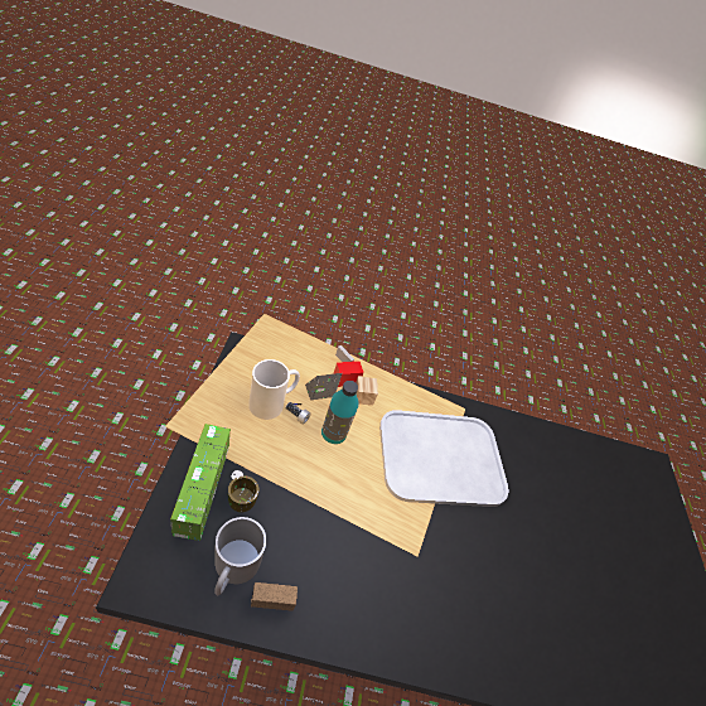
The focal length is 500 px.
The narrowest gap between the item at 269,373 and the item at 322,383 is 3.0 cm.
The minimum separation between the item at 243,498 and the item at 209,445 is 2.5 cm.
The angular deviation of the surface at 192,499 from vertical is 90°.
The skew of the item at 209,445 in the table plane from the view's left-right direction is 85°.
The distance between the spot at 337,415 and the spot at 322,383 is 12.2 cm.
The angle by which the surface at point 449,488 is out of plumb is 90°.
